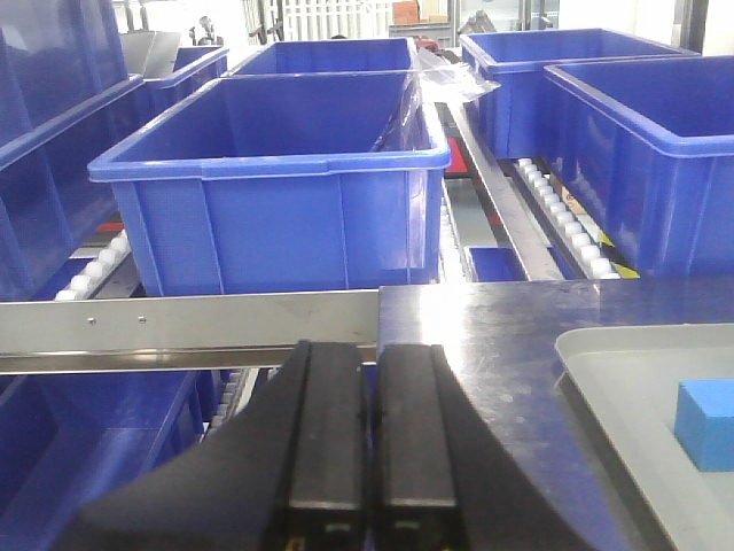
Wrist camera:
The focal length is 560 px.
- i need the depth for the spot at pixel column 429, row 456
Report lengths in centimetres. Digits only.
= 8.2
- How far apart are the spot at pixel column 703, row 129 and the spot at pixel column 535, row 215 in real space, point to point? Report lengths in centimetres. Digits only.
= 32.5
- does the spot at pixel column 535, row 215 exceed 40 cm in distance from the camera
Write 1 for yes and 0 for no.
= 1
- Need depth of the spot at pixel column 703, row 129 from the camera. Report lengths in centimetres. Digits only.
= 92.8
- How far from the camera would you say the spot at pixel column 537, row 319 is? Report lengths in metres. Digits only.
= 0.486
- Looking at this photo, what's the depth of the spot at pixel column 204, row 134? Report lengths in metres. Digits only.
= 0.834
